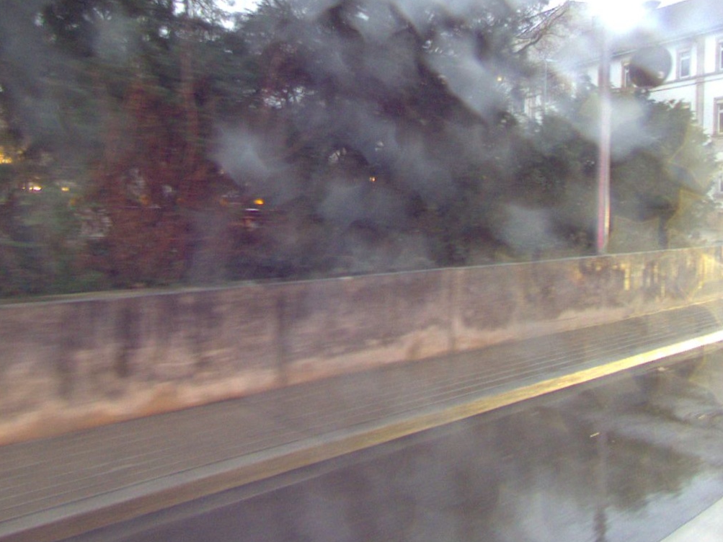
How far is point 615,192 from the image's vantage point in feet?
41.2

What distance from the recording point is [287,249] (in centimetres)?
767

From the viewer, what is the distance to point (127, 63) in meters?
7.53

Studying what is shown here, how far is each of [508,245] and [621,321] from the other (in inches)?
73.6

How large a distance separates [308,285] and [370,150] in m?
2.42

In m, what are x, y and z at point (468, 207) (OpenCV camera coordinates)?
(1.40, -0.83, 9.73)

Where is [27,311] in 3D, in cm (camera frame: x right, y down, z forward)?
(-283, 34, 582)

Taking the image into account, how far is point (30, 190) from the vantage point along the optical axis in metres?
5.63

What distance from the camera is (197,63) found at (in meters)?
7.40

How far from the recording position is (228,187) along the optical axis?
696cm

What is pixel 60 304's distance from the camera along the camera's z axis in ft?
18.8

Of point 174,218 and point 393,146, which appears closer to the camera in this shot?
point 174,218

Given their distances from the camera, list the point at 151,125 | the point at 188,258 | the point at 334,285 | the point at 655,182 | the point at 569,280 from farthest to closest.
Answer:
the point at 655,182, the point at 334,285, the point at 569,280, the point at 188,258, the point at 151,125

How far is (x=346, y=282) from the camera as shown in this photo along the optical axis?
366 inches

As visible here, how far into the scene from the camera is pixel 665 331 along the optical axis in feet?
28.6

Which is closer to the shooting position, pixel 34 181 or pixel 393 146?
pixel 34 181

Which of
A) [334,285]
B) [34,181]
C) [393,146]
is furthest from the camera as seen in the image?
[334,285]

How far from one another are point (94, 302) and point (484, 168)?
570cm

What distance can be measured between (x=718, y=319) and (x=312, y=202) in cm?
558

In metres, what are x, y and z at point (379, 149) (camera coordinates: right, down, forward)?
(0.23, -1.56, 9.54)

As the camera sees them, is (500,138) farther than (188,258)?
Yes

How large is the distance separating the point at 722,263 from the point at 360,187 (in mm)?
6248

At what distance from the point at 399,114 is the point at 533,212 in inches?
216
